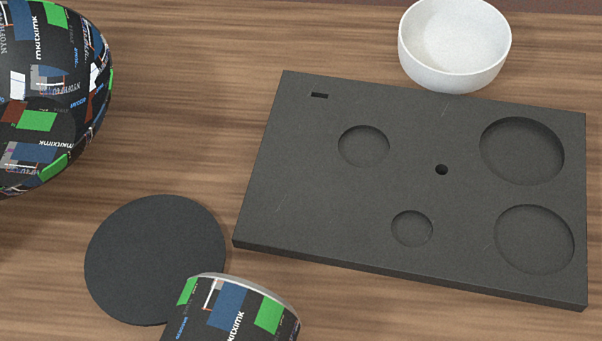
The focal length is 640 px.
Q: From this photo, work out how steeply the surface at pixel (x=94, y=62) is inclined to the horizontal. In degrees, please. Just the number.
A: 56
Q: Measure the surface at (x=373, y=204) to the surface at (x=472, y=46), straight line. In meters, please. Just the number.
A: 0.16
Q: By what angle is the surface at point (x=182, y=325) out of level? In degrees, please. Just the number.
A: 32
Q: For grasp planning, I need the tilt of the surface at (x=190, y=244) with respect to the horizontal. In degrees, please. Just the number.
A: 0
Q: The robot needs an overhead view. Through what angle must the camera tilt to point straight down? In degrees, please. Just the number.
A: 32
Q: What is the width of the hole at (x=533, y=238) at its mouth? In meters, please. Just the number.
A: 0.05
